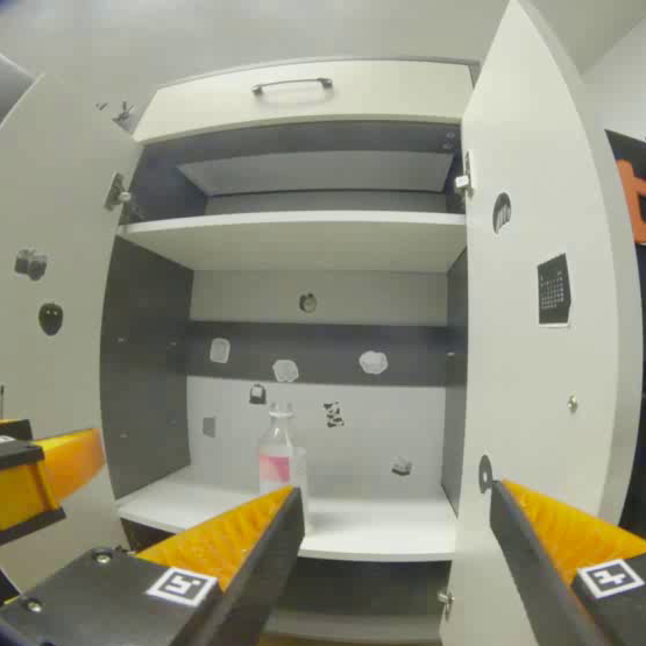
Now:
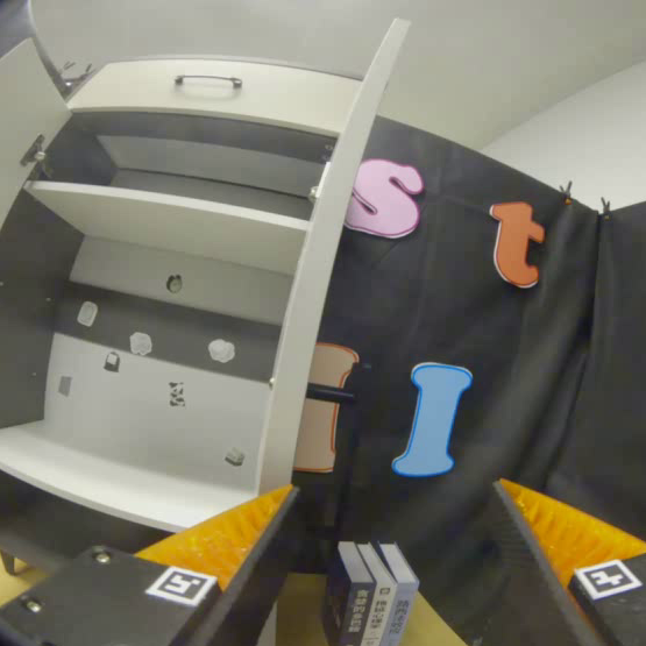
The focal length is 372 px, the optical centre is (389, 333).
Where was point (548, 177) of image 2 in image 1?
[632, 130]
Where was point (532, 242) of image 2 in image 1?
[642, 198]
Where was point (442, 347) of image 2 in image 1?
hidden
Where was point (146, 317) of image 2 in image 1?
[282, 342]
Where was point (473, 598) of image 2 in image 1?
hidden
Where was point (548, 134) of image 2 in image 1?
[608, 85]
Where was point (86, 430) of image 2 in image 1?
[242, 468]
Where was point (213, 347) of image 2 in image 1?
[364, 360]
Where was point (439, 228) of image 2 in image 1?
hidden
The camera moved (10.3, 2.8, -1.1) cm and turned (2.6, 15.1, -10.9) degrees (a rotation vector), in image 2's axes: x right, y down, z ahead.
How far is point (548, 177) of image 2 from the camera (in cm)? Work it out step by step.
In image 1: (632, 130)
Lens distortion: too large to triangulate
Depth ≈ 119.1 cm
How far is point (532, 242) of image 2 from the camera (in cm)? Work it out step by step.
In image 1: (642, 198)
Lens distortion: too large to triangulate
Depth ≈ 90.9 cm
